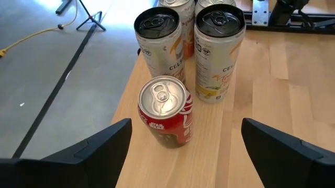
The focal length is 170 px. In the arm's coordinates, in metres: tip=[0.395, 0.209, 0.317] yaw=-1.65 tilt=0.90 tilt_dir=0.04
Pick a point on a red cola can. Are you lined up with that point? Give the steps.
Red cola can: pixel (165, 113)
Where the gripper would land, going straight down: (192, 167)
Error right in the picture: about -0.022 m
Error up in the picture: about 0.035 m
Picture right, in the arm's axes = (cos(yaw), sin(yaw)) = (cos(-1.65), sin(-1.65)) = (-0.079, -0.997)
Picture up, in the arm's axes = (-sin(yaw), cos(yaw)) = (0.997, -0.079)
Move = error right * picture right + error up * picture up = -0.022 * (-0.079, -0.997) + 0.035 * (0.997, -0.079) = (0.037, 0.019) m
Target = tip + move = (0.395, 0.209) + (0.037, 0.019) = (0.432, 0.228) m
Length of the move = sqrt(0.037^2 + 0.019^2) = 0.042 m
Lined up (within 0.02 m)? 0.042 >= 0.02, so no
